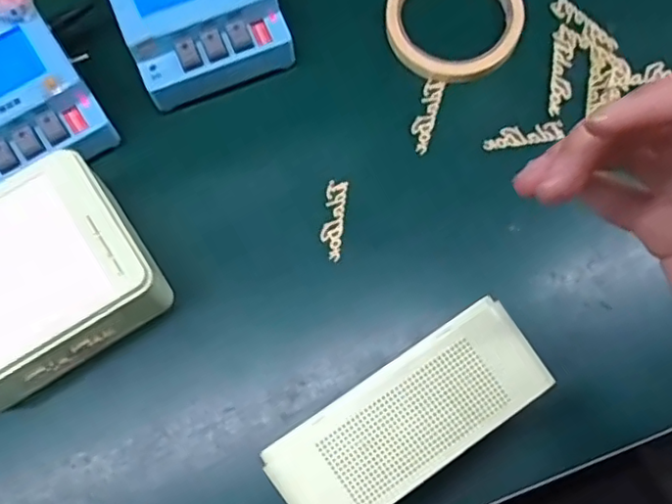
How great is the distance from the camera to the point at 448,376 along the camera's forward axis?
0.928 ft

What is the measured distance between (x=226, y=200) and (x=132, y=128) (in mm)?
83

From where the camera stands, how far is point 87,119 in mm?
419

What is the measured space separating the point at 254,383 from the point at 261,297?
0.187 feet

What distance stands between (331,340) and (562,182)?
23.6cm

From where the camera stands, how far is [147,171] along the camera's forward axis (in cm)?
43.6

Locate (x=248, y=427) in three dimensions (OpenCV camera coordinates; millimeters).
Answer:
(-56, 112, 376)

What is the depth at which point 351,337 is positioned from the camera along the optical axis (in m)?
0.392

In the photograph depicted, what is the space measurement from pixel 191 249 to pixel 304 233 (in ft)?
0.251

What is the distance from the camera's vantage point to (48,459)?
1.237 feet

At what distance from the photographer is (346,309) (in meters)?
0.398

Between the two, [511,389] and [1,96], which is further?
[1,96]

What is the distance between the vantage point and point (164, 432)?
0.376m

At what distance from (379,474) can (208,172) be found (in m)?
0.252

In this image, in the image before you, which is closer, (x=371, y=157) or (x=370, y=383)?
(x=370, y=383)

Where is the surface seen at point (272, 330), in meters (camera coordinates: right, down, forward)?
(-0.041, 0.053, 0.397)

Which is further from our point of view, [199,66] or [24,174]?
[199,66]

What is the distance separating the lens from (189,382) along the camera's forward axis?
385 mm

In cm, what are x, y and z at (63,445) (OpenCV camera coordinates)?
(-17.3, 12.4, 37.9)

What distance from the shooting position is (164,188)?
433 mm

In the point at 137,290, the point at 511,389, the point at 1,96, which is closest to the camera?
the point at 511,389

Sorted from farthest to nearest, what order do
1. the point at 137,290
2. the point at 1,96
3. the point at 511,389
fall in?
1. the point at 1,96
2. the point at 137,290
3. the point at 511,389

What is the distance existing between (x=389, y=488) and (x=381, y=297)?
15.5 centimetres
